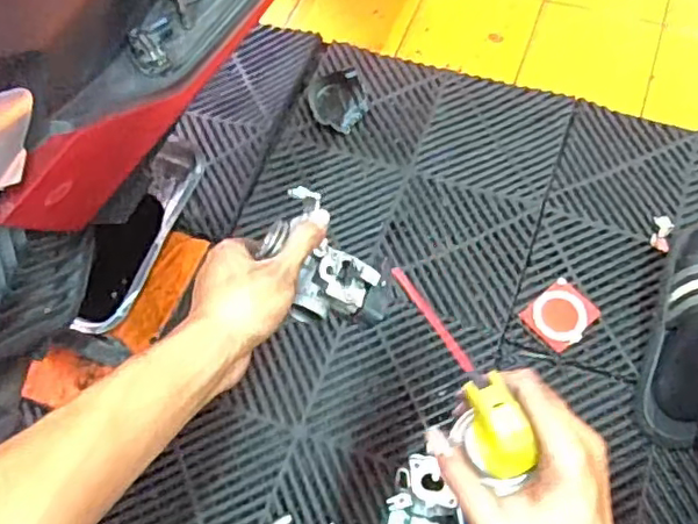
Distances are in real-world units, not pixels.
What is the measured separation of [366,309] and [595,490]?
22.3cm

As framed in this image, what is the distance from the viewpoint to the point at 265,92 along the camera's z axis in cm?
106.4

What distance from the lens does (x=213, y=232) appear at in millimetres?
963

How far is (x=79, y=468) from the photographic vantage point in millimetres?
323

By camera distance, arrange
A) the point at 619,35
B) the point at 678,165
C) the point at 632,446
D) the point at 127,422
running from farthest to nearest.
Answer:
the point at 619,35 → the point at 678,165 → the point at 632,446 → the point at 127,422

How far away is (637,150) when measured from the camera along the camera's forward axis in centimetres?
95.6

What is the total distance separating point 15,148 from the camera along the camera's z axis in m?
0.494

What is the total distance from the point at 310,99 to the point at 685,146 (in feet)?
1.881

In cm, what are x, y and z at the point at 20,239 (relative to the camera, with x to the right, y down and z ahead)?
(-27.8, -1.9, 59.2)

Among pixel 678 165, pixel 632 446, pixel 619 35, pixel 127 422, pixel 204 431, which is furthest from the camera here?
pixel 619 35

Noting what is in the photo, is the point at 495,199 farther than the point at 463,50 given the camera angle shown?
No

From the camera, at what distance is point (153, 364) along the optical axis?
381mm

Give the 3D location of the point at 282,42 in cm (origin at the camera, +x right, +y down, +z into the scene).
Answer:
(-10.8, -36.4, 111.2)

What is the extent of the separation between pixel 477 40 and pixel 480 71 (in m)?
0.075

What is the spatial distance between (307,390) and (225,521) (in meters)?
0.176

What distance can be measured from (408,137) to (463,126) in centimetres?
8.9

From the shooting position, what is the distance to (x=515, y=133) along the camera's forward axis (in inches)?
39.09

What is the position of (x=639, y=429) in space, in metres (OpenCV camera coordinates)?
(0.344, 0.199, 0.758)

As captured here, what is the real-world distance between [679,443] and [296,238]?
52.3 centimetres

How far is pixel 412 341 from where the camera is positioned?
861 mm

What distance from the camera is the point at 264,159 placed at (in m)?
1.006

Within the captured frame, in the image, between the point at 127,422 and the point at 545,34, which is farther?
the point at 545,34

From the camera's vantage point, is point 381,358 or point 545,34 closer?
point 381,358
